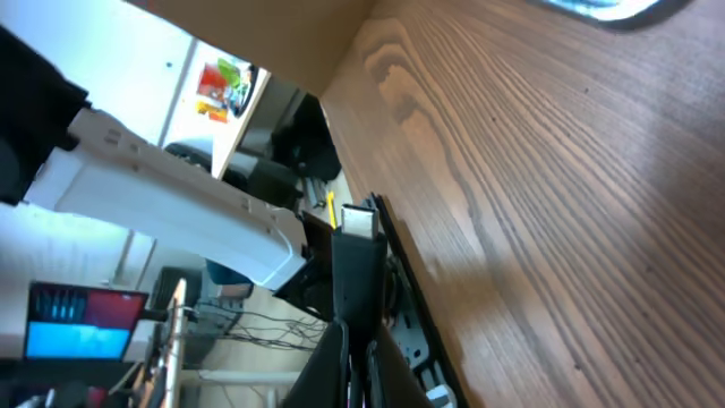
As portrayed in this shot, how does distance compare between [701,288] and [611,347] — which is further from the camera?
[611,347]

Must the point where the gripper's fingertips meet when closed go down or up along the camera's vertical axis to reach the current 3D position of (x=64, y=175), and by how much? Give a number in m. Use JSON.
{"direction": "up", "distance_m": 0.052}

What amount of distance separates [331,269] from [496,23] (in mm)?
341

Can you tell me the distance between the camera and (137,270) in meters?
3.260

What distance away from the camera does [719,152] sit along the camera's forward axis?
9.17 inches

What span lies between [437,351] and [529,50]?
0.322 m

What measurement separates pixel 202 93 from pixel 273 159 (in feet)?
2.141

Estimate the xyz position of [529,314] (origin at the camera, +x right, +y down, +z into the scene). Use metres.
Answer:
(0.144, 0.094, 0.309)

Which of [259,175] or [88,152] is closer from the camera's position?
[88,152]

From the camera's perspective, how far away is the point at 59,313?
134.1 cm

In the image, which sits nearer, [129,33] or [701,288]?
[701,288]

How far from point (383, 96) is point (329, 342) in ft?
1.848

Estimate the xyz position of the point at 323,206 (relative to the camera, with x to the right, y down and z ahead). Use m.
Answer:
(-0.249, 0.027, 2.577)

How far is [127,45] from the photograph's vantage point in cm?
223.8

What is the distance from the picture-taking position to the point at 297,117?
7.901 ft

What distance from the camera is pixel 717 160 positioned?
0.233 meters

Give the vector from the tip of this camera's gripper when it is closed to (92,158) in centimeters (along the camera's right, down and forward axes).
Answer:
(-16.7, -6.3, 13.3)

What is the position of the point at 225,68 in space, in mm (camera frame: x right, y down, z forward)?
(-774, -782, 2128)

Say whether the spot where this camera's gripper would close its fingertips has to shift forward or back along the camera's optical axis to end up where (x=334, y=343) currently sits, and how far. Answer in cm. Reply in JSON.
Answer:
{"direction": "back", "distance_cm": 1.8}

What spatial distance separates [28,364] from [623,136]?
208.0cm

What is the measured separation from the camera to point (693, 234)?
0.233 m

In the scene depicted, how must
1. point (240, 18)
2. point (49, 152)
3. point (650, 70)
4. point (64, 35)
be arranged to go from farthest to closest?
point (64, 35)
point (240, 18)
point (650, 70)
point (49, 152)

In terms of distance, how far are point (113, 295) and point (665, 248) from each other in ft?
5.319

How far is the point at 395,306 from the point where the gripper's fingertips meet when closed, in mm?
325

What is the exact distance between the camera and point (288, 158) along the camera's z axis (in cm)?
250.7

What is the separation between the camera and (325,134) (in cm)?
237.2

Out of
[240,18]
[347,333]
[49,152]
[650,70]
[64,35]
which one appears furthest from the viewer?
[64,35]
